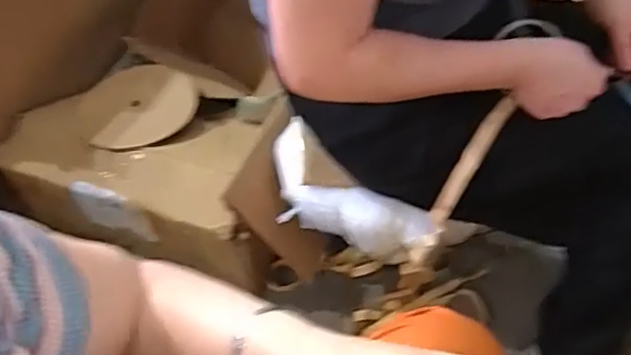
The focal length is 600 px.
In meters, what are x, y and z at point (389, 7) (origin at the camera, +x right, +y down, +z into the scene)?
(0.076, -0.175, 0.606)

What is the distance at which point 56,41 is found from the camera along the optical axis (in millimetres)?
1155

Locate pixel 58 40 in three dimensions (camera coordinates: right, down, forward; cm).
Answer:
(-48.4, -26.0, 115.8)

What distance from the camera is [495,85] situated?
23.35 inches

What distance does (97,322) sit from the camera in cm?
33.8

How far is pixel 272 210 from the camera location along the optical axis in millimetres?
861

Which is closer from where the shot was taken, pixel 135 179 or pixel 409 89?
pixel 409 89

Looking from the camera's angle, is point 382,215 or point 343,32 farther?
point 382,215

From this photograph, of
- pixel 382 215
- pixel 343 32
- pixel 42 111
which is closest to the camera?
pixel 343 32

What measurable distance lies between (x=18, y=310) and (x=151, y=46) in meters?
1.030

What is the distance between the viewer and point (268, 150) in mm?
894

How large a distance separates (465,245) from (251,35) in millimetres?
599

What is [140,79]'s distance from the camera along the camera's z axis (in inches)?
42.55

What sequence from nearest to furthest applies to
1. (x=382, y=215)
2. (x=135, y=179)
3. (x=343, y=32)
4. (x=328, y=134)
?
(x=343, y=32), (x=328, y=134), (x=382, y=215), (x=135, y=179)

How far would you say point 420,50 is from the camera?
0.548 m

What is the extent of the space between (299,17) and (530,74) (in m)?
0.237

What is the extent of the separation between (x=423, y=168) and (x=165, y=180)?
452 millimetres

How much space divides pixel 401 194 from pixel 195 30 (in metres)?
0.693

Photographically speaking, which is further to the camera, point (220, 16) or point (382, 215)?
point (220, 16)

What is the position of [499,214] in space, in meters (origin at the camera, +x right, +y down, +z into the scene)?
(0.230, 0.046, 0.735)

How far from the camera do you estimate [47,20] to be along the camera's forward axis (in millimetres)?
1140

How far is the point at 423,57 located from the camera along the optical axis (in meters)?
0.548

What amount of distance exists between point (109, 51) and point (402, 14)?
771 millimetres
